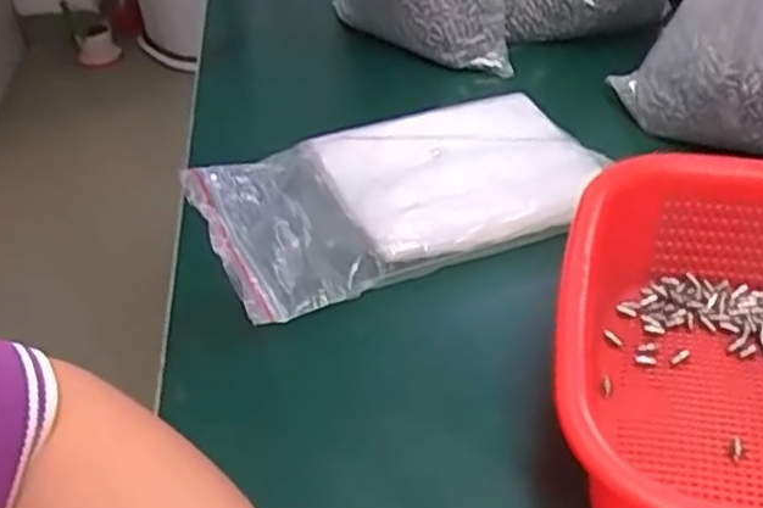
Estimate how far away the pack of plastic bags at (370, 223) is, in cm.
48.1
